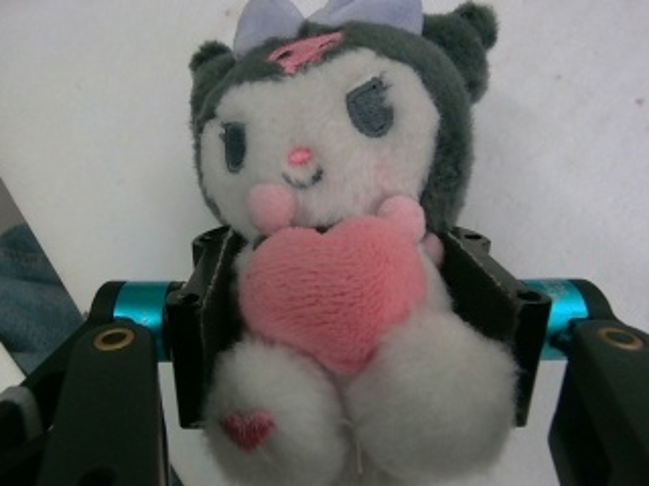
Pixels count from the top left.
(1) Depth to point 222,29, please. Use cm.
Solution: 21.6 cm.
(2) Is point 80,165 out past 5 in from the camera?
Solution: Yes
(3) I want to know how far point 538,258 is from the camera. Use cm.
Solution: It's roughly 14.5 cm from the lens.
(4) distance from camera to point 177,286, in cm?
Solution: I'd say 8.4 cm.
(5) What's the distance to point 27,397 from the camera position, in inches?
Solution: It's about 2.4 in away.
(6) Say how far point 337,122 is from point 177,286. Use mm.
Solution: 43 mm
